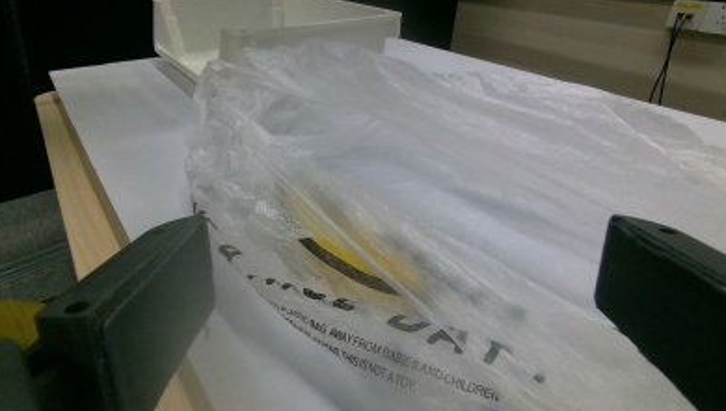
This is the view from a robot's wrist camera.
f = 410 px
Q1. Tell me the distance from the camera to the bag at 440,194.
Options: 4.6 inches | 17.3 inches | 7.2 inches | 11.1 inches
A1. 11.1 inches

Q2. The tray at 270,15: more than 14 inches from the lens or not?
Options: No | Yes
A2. Yes

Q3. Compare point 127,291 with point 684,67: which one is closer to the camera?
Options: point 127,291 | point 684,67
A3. point 127,291

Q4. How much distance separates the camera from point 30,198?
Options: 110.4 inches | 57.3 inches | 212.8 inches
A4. 57.3 inches

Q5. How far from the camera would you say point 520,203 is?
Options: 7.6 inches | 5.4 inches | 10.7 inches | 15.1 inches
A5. 10.7 inches

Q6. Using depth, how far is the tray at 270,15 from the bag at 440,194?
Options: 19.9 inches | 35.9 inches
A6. 19.9 inches

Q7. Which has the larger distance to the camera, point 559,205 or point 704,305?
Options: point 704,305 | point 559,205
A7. point 559,205

